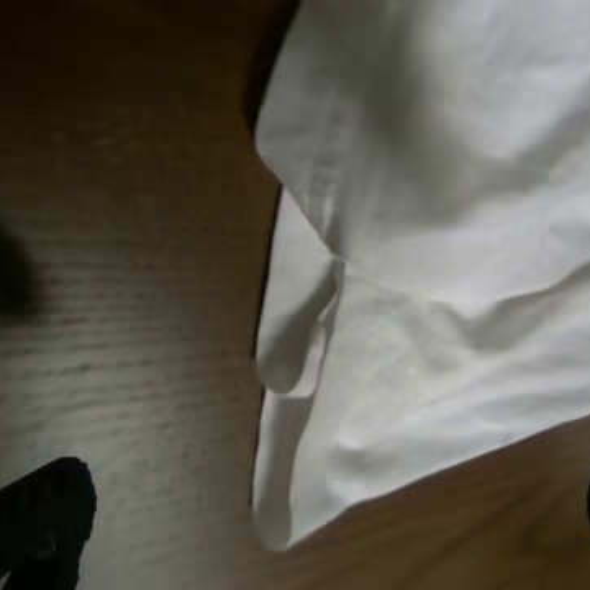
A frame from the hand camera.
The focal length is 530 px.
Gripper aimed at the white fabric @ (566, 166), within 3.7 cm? No
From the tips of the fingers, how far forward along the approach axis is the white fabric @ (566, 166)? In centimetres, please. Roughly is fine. Around 11 cm
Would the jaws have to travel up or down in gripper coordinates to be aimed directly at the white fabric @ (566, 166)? Up
